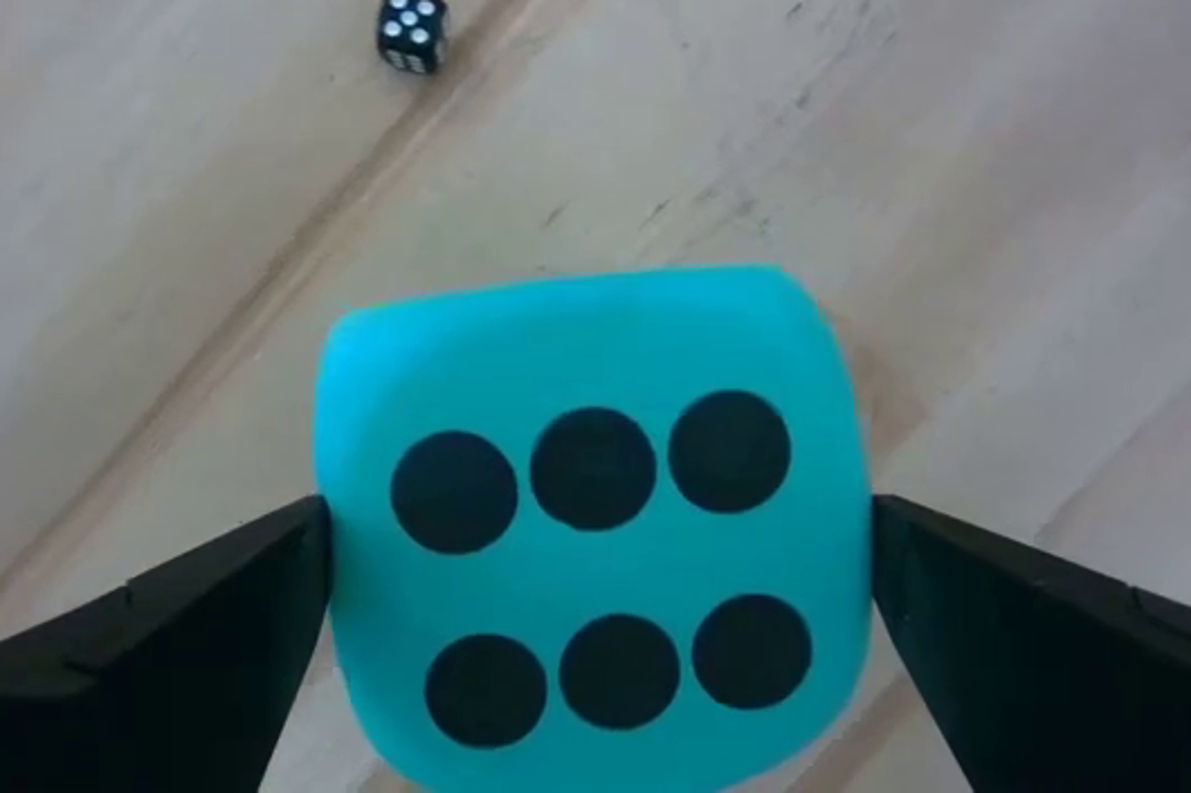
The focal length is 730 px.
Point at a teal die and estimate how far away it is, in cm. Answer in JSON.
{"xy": [592, 457], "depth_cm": 9.8}
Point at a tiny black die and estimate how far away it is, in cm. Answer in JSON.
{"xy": [412, 28], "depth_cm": 15.3}
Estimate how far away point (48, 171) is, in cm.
16.7
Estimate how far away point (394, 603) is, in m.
0.099
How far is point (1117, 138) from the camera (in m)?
0.176
